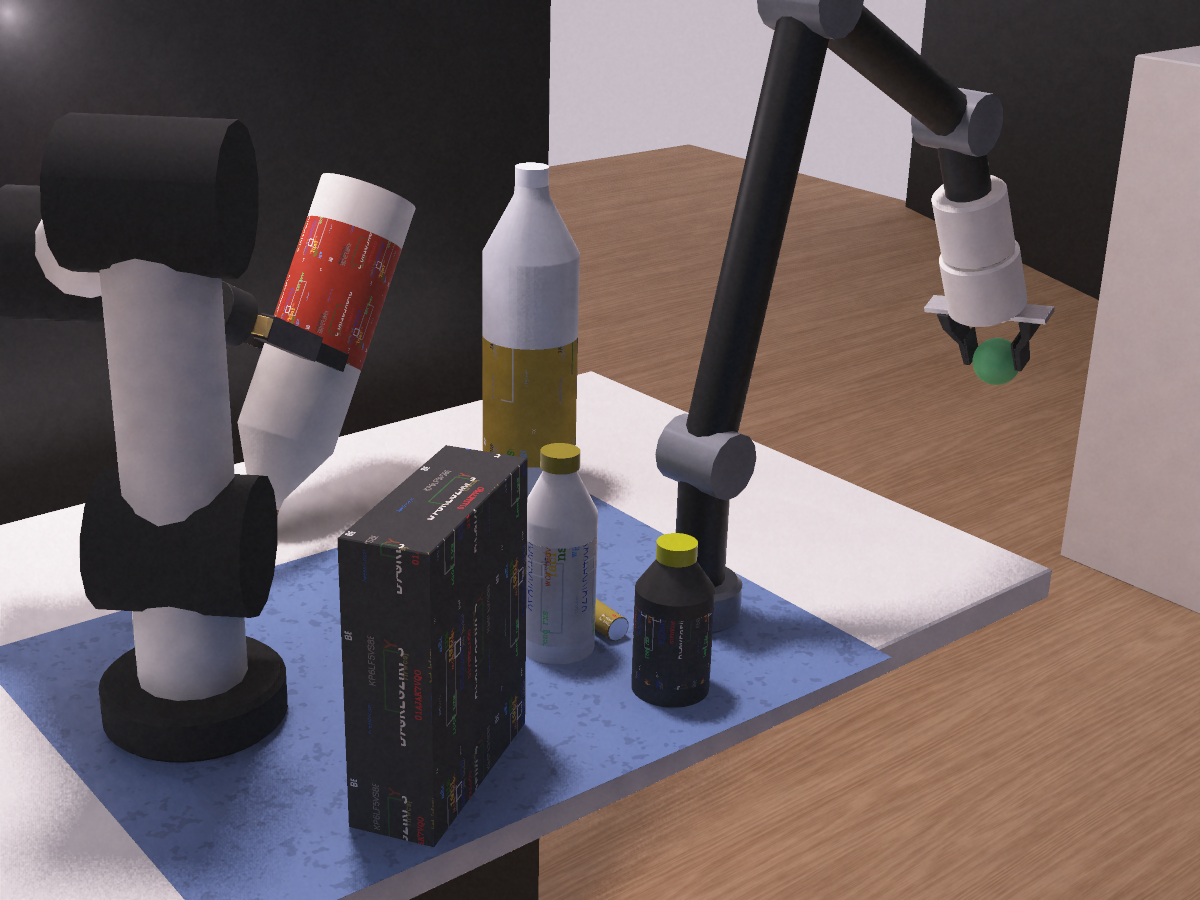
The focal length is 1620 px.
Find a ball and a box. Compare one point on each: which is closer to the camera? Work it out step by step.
Ball: at (994, 361), depth ≈ 152.9 cm
Box: at (433, 640), depth ≈ 97.7 cm
Comparison: 97.7 < 152.9
Closer: box
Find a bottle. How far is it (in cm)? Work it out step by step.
Pixel: (673, 626)
Opposite edges: (668, 707), (677, 533)
Size in the image = √((677 - 668)² + (707 - 533)²) = 174 px
Physical size ≈ 13.0 cm
Depth = focal length × physical size / size in the image = 1620 × 13.0 / 174 = 121.0 cm
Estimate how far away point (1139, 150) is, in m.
3.21
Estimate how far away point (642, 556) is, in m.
1.42
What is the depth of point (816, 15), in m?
1.17
